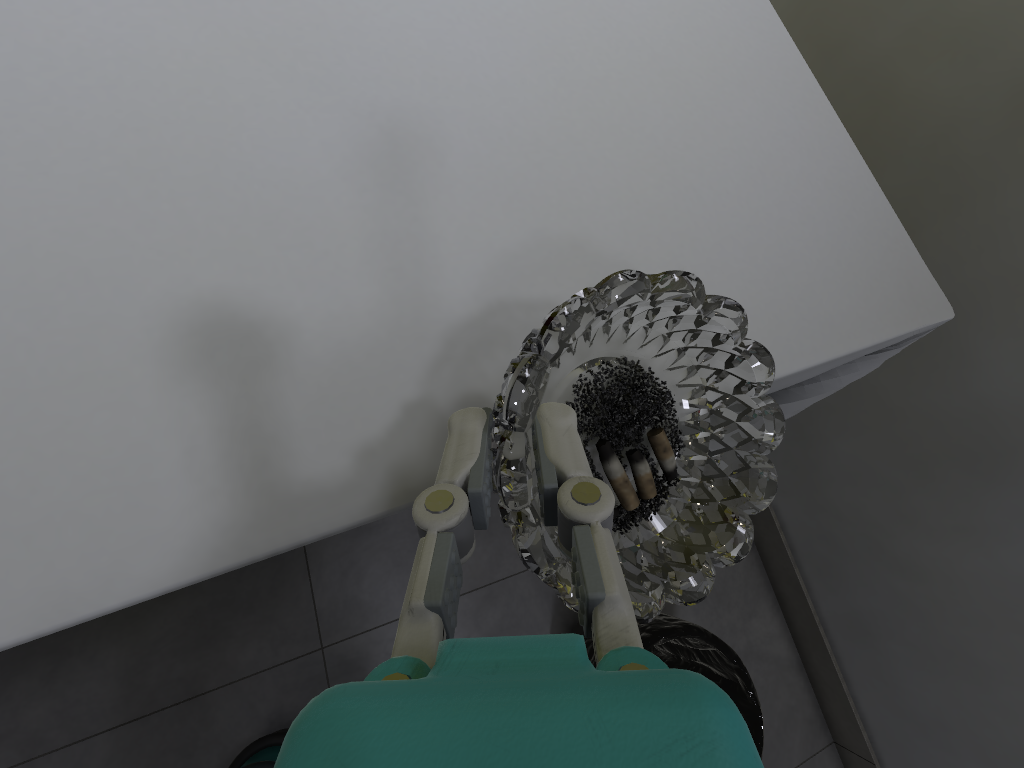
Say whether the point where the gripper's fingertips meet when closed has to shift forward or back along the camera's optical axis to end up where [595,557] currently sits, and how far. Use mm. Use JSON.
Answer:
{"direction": "back", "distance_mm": 39}

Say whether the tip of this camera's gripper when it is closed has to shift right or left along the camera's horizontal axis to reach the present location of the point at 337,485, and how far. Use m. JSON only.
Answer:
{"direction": "left", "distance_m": 0.065}

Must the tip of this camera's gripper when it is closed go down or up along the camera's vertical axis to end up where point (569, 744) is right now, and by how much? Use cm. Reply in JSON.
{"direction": "down", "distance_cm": 2.1}

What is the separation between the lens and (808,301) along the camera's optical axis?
234 mm

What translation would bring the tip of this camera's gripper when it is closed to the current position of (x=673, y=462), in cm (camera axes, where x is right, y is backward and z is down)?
(6.0, -3.3, 1.0)

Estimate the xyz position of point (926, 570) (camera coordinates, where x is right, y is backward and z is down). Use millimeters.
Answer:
(730, -717, 328)

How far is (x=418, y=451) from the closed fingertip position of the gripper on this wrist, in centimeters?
5.6

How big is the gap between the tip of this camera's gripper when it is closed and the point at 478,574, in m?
0.864

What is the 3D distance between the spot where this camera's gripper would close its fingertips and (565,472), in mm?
24

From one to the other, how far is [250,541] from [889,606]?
43.79 inches

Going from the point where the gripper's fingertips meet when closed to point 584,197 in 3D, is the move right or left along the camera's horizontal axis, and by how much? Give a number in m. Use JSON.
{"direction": "right", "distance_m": 0.038}

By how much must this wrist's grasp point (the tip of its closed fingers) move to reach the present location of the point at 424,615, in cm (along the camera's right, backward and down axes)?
(-1.6, 4.5, 2.3)

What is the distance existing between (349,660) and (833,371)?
91.5 centimetres

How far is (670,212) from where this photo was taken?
228 mm

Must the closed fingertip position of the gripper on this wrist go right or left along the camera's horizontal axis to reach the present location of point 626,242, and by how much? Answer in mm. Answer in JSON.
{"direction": "right", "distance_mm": 60}

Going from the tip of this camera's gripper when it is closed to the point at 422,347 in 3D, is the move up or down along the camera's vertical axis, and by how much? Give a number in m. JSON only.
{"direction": "up", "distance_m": 0.034}

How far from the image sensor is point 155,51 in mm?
182

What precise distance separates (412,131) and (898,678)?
1231 millimetres

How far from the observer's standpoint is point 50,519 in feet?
0.421

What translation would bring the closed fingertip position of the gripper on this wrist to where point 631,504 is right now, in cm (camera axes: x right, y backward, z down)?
(4.2, -2.7, 2.4)
